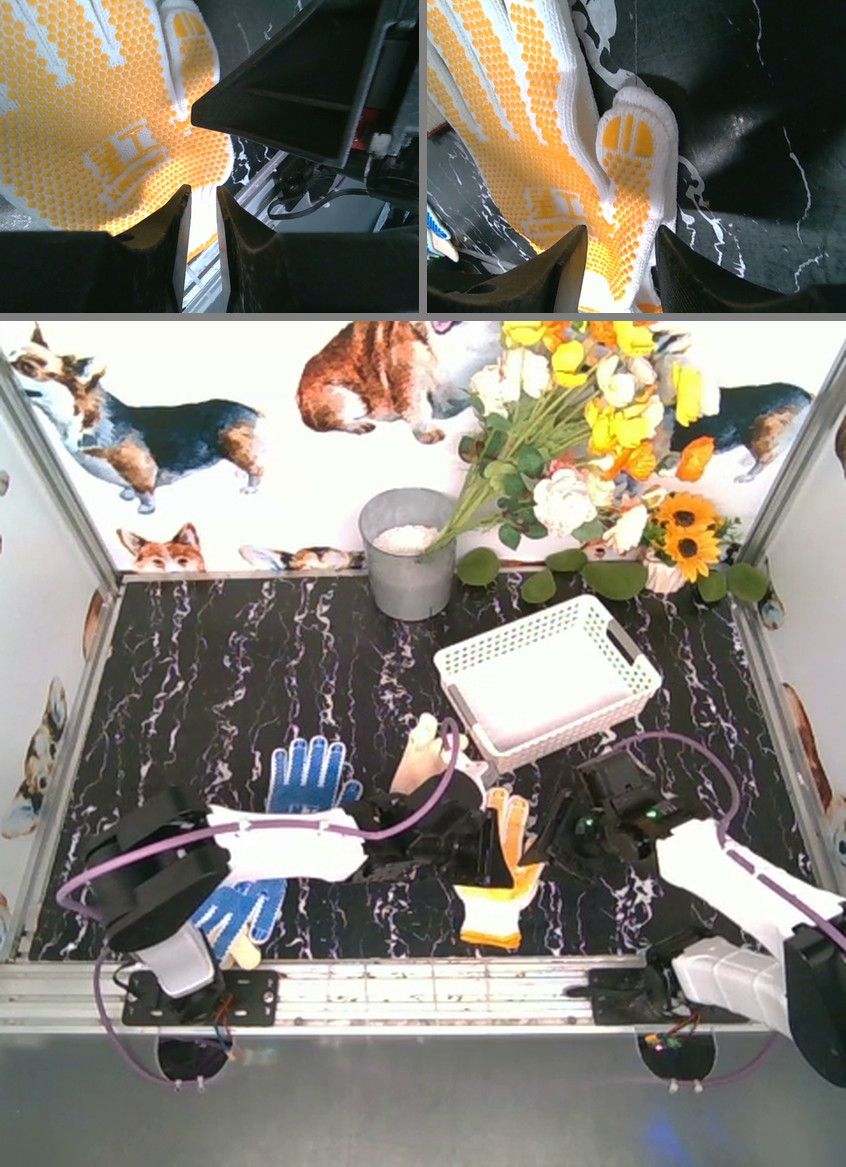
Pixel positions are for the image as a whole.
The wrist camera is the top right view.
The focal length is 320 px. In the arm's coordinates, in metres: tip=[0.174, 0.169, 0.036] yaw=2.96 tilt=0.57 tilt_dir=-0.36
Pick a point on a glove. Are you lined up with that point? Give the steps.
Glove: at (529, 139)
Spot straight below the gripper: (622, 230)
Gap right in the image ≈ -0.061 m
Gap up in the image ≈ 0.025 m
Image right, in the arm's axes = (cos(yaw), sin(yaw)) = (cos(2.96), sin(2.96)) = (-0.984, 0.181)
Image up, in the arm's axes = (-sin(yaw), cos(yaw)) = (-0.181, -0.984)
Move = gap right × image right + gap up × image up = -0.061 × (-0.984, 0.181) + 0.025 × (-0.181, -0.984) = (0.055, -0.036) m
Target = tip + move = (0.174, 0.169) + (0.055, -0.036) = (0.229, 0.133) m
Distance to move = √(0.055² + (-0.036)²) = 0.066 m
Lined up (within 0.02 m)? 0.066 ≥ 0.02, so no
